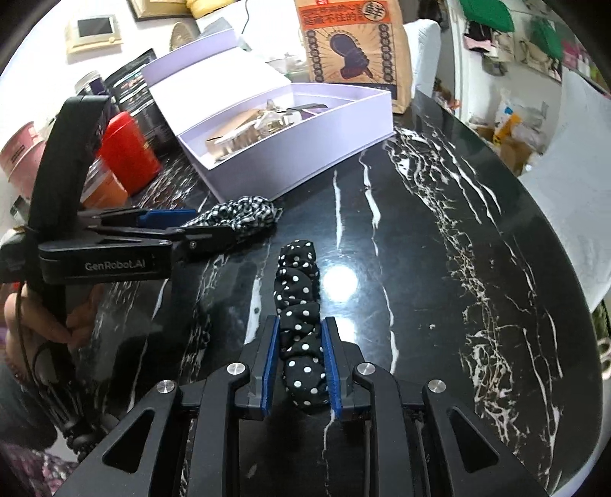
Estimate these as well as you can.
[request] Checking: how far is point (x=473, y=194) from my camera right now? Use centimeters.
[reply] 16.1 centimeters.
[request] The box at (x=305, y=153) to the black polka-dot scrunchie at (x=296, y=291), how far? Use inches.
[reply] 5.3 inches.
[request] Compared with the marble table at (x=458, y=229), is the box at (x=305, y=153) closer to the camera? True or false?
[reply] False.
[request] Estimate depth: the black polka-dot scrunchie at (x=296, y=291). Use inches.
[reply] 5.1 inches.
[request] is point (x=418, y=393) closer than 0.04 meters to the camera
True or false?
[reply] False.
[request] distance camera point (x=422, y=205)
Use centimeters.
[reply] 16.7 centimeters.
